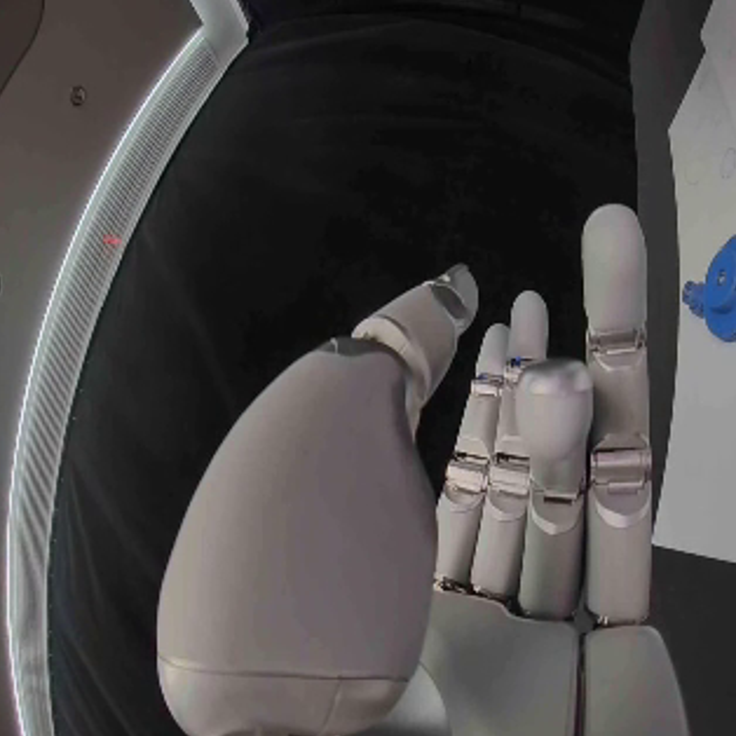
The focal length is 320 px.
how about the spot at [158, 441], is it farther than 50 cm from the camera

Yes.

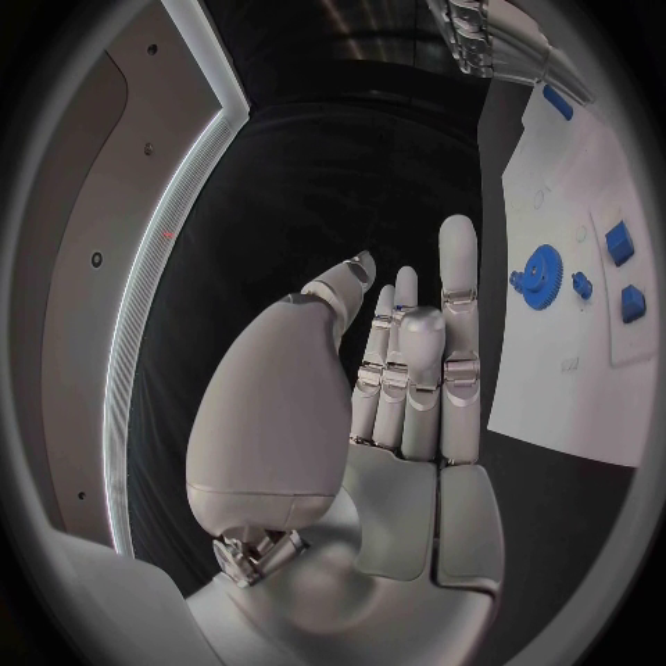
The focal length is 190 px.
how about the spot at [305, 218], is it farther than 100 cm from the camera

No.

